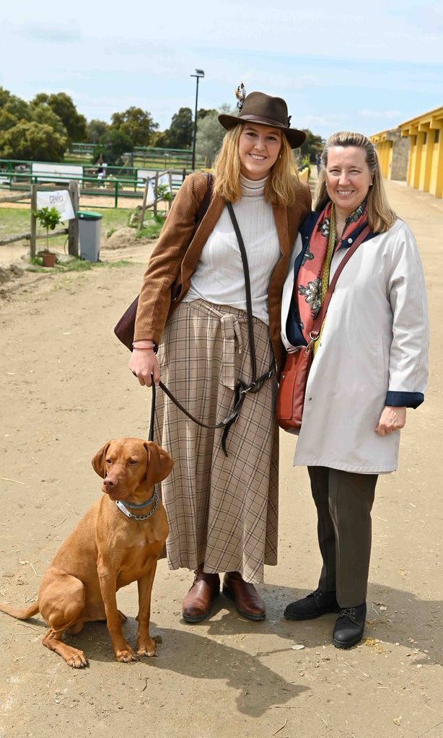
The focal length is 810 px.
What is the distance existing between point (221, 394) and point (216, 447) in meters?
0.23

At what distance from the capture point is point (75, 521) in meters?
4.46

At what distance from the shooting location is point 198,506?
3.59 meters

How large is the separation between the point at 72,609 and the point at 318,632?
3.65 ft

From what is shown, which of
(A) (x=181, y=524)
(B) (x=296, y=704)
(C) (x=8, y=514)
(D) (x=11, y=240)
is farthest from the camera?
(D) (x=11, y=240)

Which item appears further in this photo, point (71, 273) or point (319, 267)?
point (71, 273)

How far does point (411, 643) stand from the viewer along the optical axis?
11.5 feet

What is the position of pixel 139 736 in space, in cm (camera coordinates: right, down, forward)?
(-28, 126, 279)

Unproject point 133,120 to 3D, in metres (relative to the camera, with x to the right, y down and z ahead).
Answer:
(-7.54, -21.34, 70.06)

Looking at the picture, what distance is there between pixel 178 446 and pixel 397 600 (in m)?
1.31

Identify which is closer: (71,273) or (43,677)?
(43,677)

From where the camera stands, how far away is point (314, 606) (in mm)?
3670

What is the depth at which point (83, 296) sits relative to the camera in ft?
36.3

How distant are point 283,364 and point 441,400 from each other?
3.85 meters

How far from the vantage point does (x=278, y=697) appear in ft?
10.1

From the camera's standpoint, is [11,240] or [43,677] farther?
[11,240]

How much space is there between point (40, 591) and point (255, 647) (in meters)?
0.93

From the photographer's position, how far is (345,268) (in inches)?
125

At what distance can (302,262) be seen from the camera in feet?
10.9

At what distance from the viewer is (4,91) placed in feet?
172

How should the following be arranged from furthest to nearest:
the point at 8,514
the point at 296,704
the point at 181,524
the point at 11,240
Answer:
the point at 11,240
the point at 8,514
the point at 181,524
the point at 296,704

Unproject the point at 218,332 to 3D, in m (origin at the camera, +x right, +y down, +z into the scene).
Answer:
(-0.01, -0.15, 3.41)

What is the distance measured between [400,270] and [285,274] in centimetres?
50
